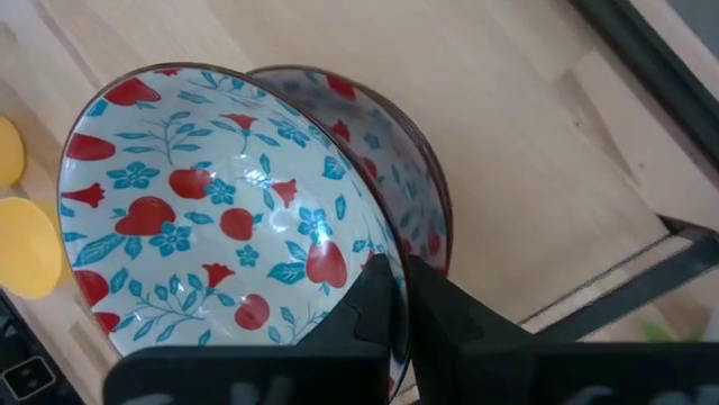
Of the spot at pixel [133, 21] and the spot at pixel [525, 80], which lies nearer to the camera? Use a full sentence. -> Of the spot at pixel [133, 21] and the spot at pixel [525, 80], the lower depth value goes to the spot at pixel [525, 80].
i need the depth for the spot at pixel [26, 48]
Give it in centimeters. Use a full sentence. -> The camera sees the spot at pixel [26, 48] at a depth of 43.2 centimeters.
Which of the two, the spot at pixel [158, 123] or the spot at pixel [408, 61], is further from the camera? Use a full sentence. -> When the spot at pixel [158, 123] and the spot at pixel [408, 61] are compared by camera distance, the farther is the spot at pixel [408, 61].
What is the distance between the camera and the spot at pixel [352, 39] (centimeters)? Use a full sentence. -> The image puts the spot at pixel [352, 39] at a depth of 18.8 centimeters.
